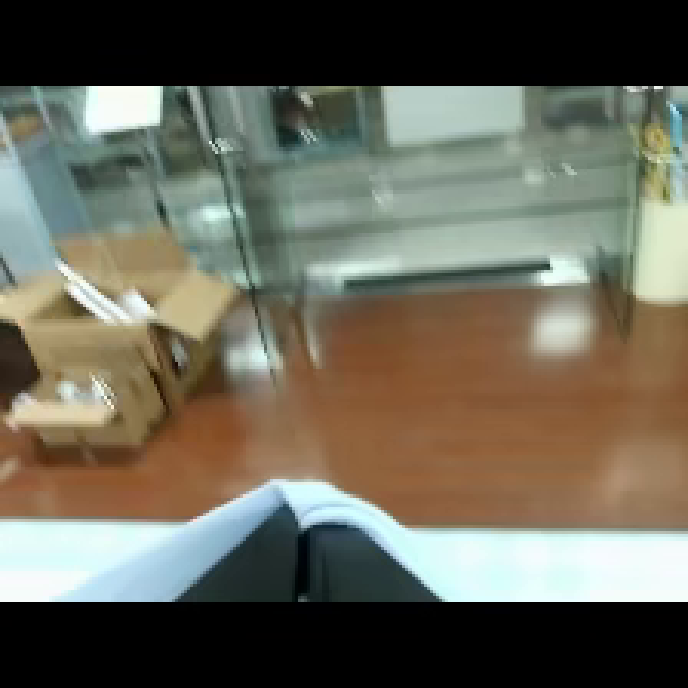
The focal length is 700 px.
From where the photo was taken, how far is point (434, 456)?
2075mm

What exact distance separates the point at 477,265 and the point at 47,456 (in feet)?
5.76

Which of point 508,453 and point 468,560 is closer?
point 468,560

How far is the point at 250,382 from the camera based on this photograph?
102.59 inches

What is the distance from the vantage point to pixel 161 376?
255.5 centimetres

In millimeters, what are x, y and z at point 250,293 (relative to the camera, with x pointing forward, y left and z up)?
(2869, 197, 363)

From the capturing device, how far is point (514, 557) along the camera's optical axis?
90.7 cm

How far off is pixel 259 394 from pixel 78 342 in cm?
66.8

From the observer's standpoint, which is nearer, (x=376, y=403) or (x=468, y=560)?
(x=468, y=560)

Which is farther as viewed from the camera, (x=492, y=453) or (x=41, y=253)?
(x=41, y=253)

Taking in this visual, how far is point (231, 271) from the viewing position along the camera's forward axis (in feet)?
9.18

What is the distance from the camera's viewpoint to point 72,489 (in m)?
2.25

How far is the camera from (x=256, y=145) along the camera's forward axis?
2.62m

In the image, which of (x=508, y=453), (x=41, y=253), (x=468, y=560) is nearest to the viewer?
(x=468, y=560)

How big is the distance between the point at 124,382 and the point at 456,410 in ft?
3.68

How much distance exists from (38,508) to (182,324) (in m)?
0.78

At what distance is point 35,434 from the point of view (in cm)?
247.5

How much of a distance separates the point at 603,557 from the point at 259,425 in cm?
157.9

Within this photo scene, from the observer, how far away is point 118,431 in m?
2.41

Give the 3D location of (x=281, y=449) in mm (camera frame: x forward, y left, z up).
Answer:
(2239, 56, -215)

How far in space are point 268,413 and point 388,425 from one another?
16.97 inches

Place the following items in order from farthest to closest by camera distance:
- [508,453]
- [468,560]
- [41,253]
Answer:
[41,253]
[508,453]
[468,560]

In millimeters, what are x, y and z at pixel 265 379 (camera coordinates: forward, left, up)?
(2609, 122, 11)
